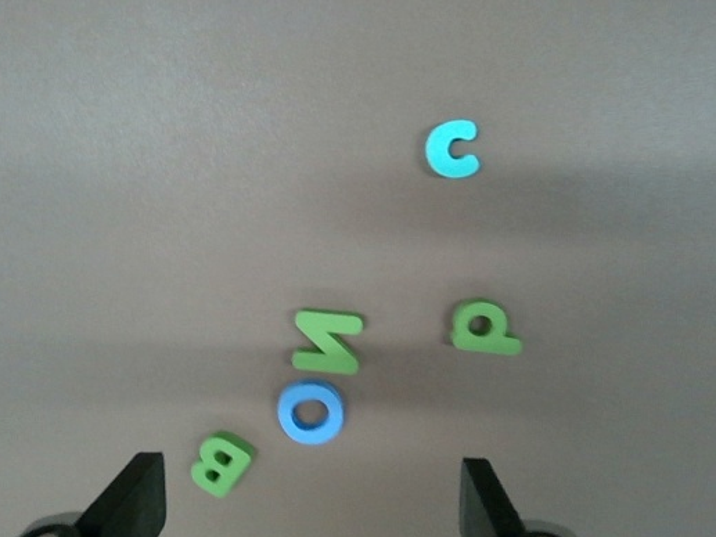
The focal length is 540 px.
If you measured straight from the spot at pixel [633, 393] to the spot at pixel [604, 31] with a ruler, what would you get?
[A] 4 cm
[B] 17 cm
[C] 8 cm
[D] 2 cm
B

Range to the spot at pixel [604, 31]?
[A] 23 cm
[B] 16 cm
A

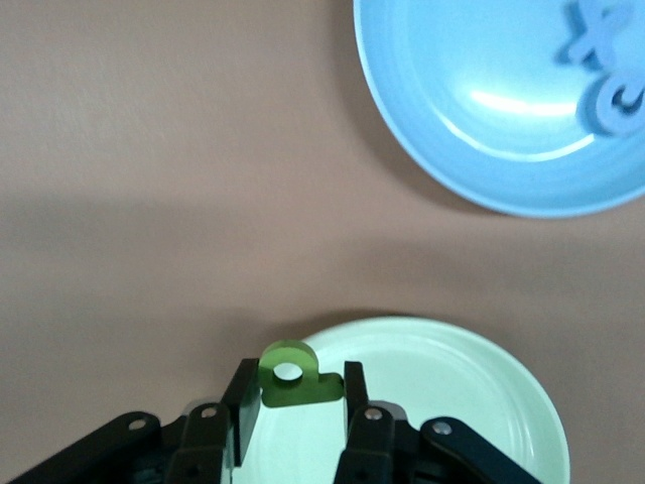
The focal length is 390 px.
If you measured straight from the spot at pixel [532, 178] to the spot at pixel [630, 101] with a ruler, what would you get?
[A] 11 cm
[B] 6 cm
B

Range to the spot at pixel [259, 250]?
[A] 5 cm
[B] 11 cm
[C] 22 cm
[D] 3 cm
C

